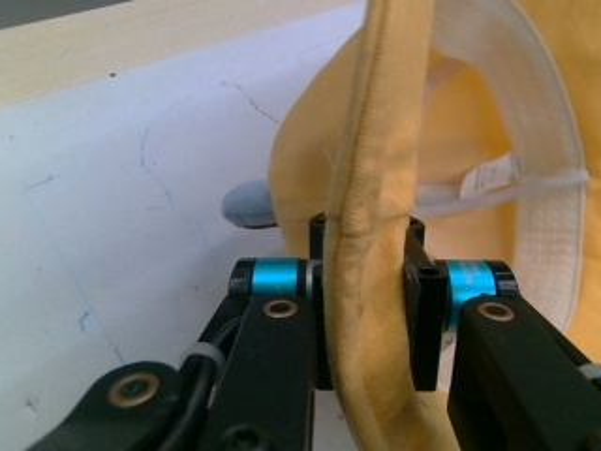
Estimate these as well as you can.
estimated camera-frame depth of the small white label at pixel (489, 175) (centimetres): 20.9
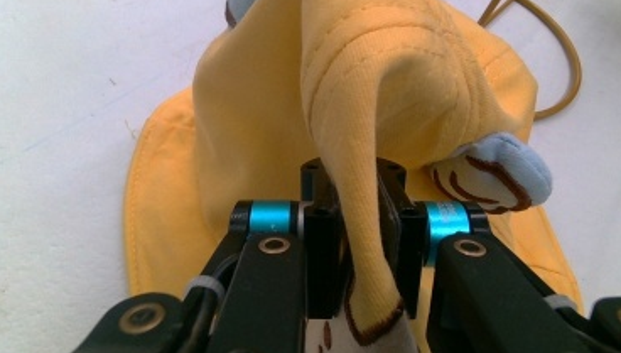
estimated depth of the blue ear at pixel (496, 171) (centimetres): 11.5
